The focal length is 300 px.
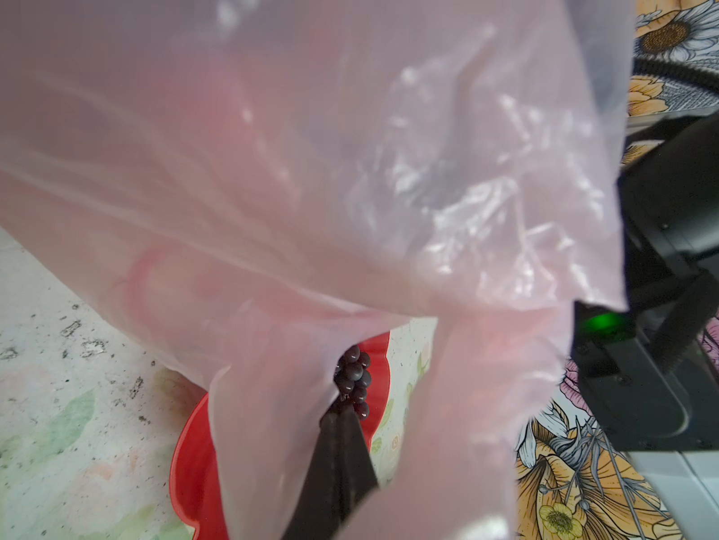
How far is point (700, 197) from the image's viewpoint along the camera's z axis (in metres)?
0.129

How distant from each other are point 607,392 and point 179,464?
24.8 cm

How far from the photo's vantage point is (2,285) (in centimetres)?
13.5

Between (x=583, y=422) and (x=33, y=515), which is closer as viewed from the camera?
(x=33, y=515)

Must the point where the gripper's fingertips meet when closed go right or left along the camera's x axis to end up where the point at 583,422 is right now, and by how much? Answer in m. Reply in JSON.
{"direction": "right", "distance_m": 0.448}

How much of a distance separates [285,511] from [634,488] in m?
0.768

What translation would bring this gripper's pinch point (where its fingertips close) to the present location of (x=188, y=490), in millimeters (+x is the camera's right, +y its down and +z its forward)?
(-96, 75, 83)

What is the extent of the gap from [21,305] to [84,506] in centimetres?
11.9

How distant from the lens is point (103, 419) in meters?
0.176

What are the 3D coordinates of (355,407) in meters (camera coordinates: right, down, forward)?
(-0.005, 0.136, 0.324)

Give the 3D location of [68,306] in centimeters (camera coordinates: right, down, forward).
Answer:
(-15.9, 1.9, 15.6)

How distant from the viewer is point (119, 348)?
17.8 cm

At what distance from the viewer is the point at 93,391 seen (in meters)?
0.170

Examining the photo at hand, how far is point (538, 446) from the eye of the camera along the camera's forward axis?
2.192 ft

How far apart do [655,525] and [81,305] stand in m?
0.869

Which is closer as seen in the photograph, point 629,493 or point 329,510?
point 329,510

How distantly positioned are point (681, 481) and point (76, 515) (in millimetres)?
355

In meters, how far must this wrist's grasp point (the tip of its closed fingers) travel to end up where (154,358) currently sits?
0.164

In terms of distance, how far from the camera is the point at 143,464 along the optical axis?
0.198m

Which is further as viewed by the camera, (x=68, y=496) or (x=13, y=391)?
(x=68, y=496)

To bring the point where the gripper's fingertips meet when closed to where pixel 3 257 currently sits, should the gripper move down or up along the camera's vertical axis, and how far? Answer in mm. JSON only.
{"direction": "up", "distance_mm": 53}

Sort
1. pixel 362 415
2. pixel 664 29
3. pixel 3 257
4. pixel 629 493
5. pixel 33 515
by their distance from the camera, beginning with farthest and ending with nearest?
pixel 629 493 > pixel 664 29 > pixel 362 415 > pixel 33 515 > pixel 3 257

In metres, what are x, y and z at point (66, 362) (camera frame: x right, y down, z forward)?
(-0.162, 0.048, 0.158)

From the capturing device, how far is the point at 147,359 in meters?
0.191

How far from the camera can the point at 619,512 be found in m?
0.592

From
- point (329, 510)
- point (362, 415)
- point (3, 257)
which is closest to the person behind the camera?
point (329, 510)

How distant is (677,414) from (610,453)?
59.0 centimetres
